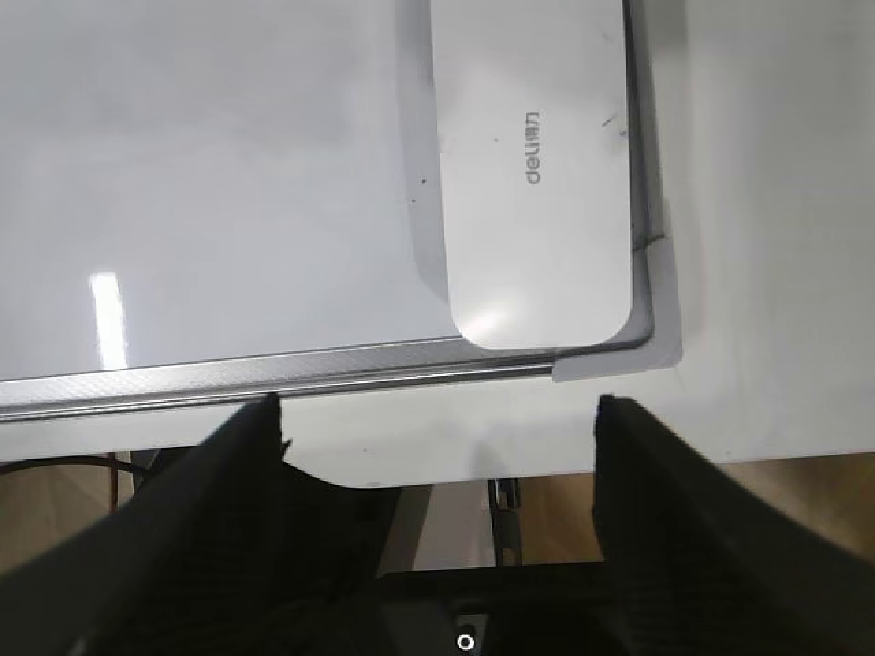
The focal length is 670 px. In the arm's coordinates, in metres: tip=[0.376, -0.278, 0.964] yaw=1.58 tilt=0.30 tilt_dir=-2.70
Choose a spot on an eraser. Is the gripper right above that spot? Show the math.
Eraser: pixel (536, 170)
Where the gripper would land: (469, 326)
Gap right in the picture ≈ 0.021 m
Gap up in the picture ≈ 0.053 m
Picture right, in the arm's axes = (cos(yaw), sin(yaw)) = (cos(1.58), sin(1.58)) = (-0.009, 1.000)
Picture up, in the arm's axes = (-sin(yaw), cos(yaw)) = (-1.000, -0.009)
Move = gap right * picture right + gap up * picture up = 0.021 * (-0.009, 1.000) + 0.053 * (-1.000, -0.009) = (-0.053, 0.021) m
Target = tip + move = (0.376, -0.278) + (-0.053, 0.021) = (0.323, -0.257) m
Length of the move = sqrt((-0.053)^2 + 0.021^2) = 0.057 m
Lined up (within 0.02 m)? 0.057 >= 0.02, so no
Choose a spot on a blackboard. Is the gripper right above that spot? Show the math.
Blackboard: pixel (207, 164)
Where the gripper would land: (469, 326)
Gap right in the picture ≈ -0.103 m
Gap up in the picture ≈ 0.057 m
Picture right, in the arm's axes = (cos(yaw), sin(yaw)) = (cos(1.58), sin(1.58)) = (-0.009, 1.000)
Picture up, in the arm's axes = (-sin(yaw), cos(yaw)) = (-1.000, -0.009)
Move = gap right * picture right + gap up * picture up = -0.103 * (-0.009, 1.000) + 0.057 * (-1.000, -0.009) = (-0.056, -0.104) m
Target = tip + move = (0.376, -0.278) + (-0.056, -0.104) = (0.320, -0.382) m
Length of the move = sqrt((-0.056)^2 + (-0.104)^2) = 0.118 m
Lined up (within 0.02 m)? 0.118 >= 0.02, so no
